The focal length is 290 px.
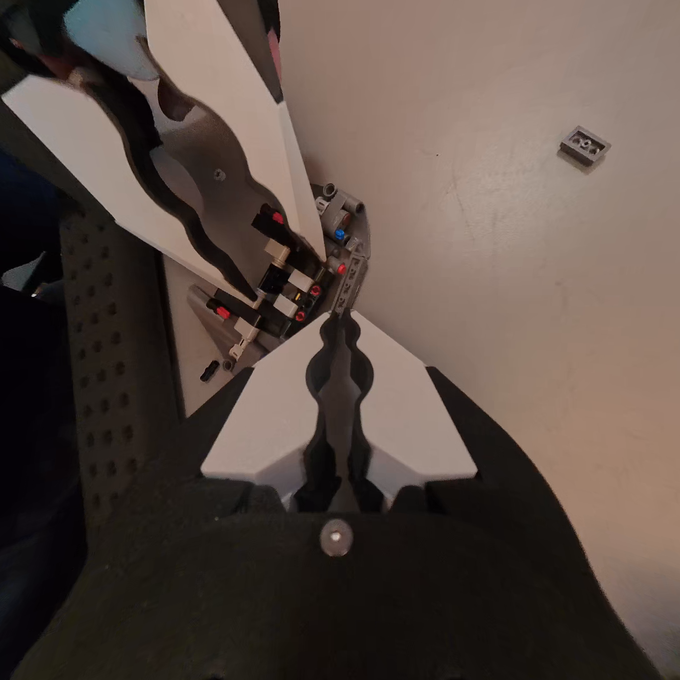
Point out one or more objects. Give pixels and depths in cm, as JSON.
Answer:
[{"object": "loose grey plate", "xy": [585, 149], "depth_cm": 11.9}]

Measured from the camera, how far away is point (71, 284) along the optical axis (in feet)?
0.743

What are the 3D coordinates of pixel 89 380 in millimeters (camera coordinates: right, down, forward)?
(-186, 30, 212)

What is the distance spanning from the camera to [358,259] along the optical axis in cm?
15.2

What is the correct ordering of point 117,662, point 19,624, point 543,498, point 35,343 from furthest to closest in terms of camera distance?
1. point 35,343
2. point 19,624
3. point 543,498
4. point 117,662

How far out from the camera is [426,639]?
0.039m

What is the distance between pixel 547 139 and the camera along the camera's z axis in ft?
0.418

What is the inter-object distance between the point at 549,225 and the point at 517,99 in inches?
2.46

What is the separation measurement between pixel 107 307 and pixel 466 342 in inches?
9.44

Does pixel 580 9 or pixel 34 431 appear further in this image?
pixel 34 431

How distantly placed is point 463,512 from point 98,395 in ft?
0.814

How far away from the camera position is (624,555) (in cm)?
11.1

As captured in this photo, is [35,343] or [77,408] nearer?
[77,408]

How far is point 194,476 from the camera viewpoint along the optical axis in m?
0.062

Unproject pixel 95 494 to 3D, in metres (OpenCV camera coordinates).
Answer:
(-0.174, 0.110, 0.203)

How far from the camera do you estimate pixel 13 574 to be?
0.174 m

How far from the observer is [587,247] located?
12.0 cm

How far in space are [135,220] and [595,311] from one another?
19.0 centimetres
